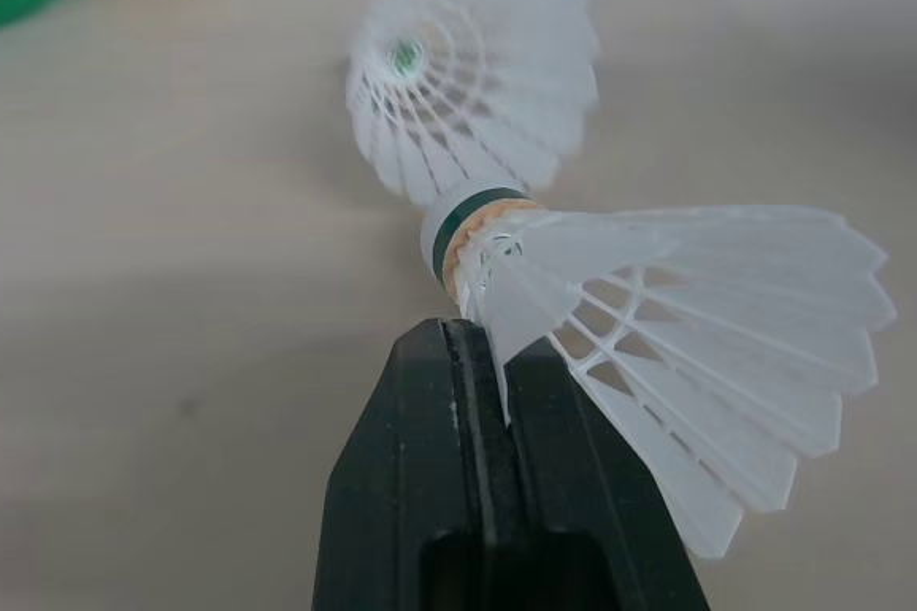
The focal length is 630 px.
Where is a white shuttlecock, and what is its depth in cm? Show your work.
Pixel: (475, 83)
Endpoints: (347, 81), (597, 44)
Size in pixels = √((597 − 347)² + (81 − 44)²) = 253 px
Physical size ≈ 7.1 cm
Distance from the camera = focal length × physical size / size in pixels = 630 × 7.1 / 253 = 17.7 cm
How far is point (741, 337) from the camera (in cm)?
11.2
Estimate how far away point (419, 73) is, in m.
0.176
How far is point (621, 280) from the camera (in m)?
0.119
